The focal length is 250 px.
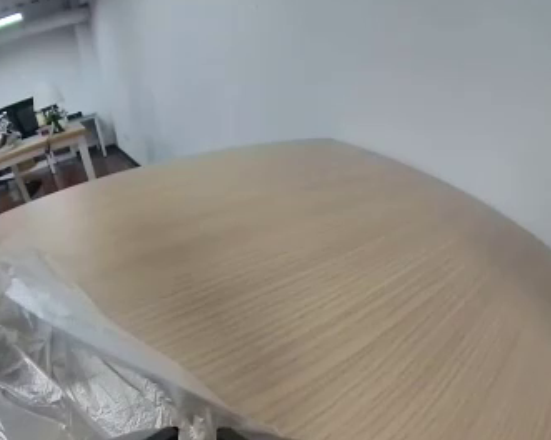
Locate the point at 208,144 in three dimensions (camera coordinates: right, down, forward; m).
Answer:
(-0.336, -0.415, 1.351)

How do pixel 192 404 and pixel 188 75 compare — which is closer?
pixel 192 404

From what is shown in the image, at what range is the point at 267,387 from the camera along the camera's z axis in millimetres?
108

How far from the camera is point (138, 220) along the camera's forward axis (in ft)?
0.817

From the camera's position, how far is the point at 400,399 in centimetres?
11.2

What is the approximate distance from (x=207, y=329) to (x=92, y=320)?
73mm

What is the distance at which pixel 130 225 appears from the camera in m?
0.240

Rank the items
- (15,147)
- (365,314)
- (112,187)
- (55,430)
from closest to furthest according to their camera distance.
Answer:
1. (55,430)
2. (365,314)
3. (112,187)
4. (15,147)

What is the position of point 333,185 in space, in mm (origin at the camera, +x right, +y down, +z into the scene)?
(82, -49, 379)

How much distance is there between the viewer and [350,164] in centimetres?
49.7

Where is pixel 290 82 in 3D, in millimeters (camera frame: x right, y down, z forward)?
(61, -434, 819)

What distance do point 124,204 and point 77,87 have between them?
15.934 feet

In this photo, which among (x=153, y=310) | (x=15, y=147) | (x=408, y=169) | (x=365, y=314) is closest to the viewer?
(x=153, y=310)

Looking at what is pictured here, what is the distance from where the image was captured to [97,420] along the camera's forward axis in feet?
0.240

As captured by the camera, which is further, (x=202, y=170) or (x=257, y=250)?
(x=202, y=170)

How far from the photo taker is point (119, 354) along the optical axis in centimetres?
10.3

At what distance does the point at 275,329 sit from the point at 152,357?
0.246 feet

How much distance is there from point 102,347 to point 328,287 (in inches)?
6.21

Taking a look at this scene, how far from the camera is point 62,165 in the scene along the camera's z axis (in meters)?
3.101

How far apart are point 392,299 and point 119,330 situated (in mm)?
191

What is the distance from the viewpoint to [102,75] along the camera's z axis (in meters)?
3.175

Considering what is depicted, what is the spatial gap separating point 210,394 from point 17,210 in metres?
0.445

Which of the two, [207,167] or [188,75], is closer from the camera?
[207,167]
